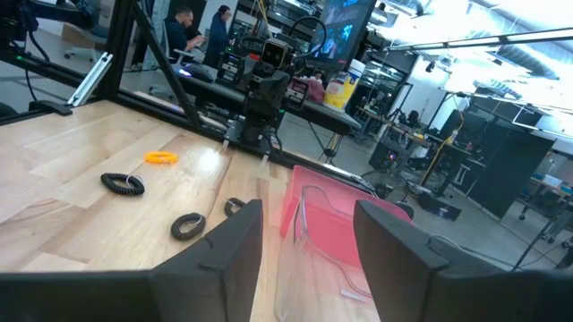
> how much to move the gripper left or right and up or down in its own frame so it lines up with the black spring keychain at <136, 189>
8.7 inches left, then 4.9 inches down
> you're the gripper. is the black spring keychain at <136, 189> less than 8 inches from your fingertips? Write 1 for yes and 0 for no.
0
